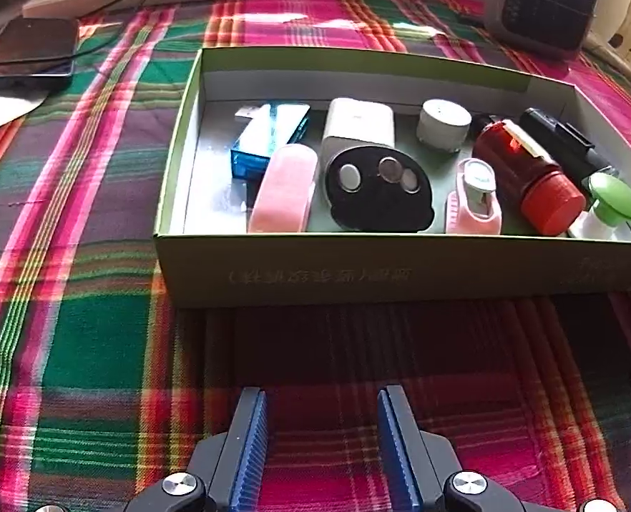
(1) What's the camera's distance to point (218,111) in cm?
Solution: Its depth is about 23.1cm.
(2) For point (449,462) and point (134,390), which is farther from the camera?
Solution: Probably point (134,390).
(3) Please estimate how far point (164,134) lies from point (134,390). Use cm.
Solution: About 14.2cm, straight-line.
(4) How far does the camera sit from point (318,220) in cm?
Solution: It's about 18.0cm away.
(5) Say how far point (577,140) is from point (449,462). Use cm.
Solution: My estimate is 21.0cm.
